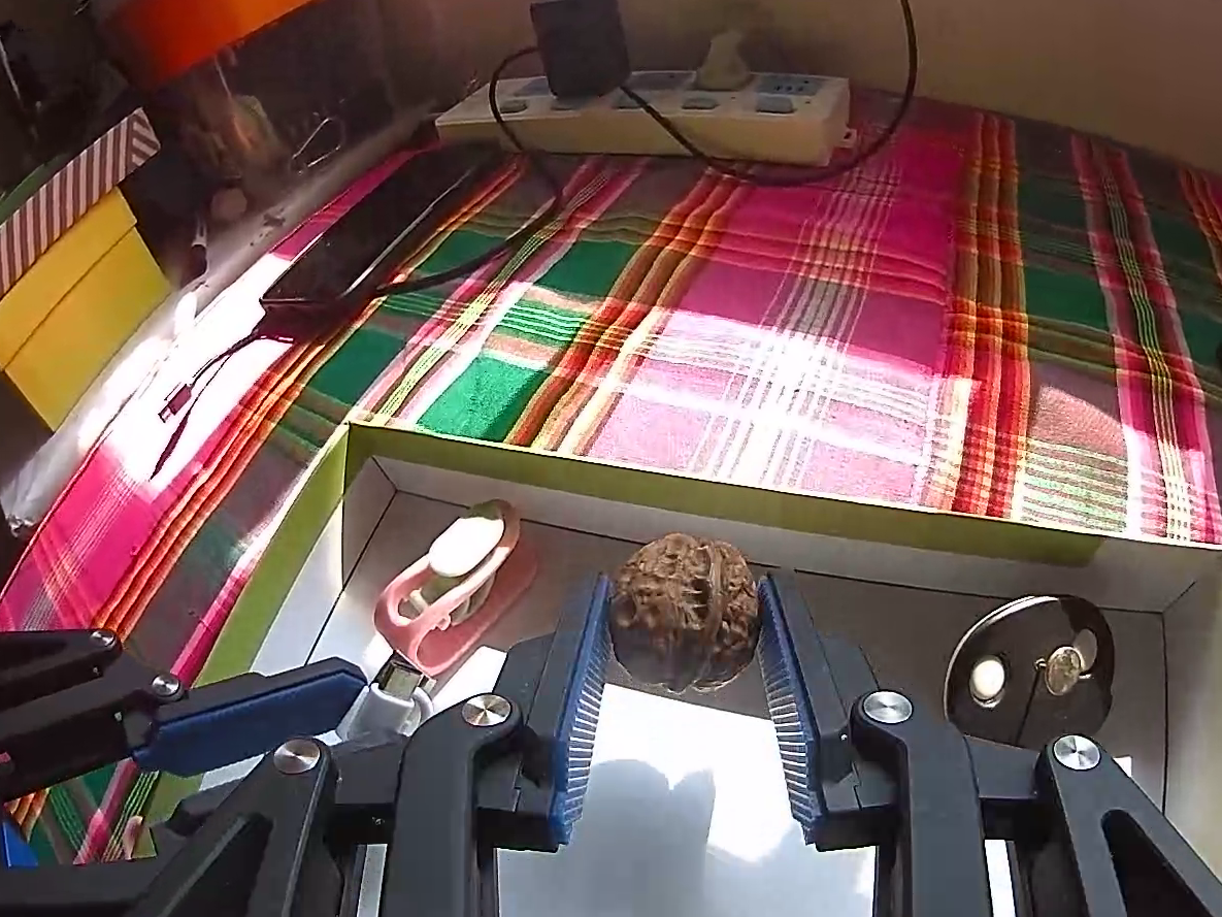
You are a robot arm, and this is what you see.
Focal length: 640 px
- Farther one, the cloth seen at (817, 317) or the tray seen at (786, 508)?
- The cloth
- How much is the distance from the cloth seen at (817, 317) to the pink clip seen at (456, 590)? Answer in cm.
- 15.4 centimetres
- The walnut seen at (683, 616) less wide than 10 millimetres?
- No
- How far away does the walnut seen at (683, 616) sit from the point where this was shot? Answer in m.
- 0.105 metres
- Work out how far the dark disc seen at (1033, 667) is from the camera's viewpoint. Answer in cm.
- 11.4 centimetres
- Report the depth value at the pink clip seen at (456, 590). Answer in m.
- 0.148 metres
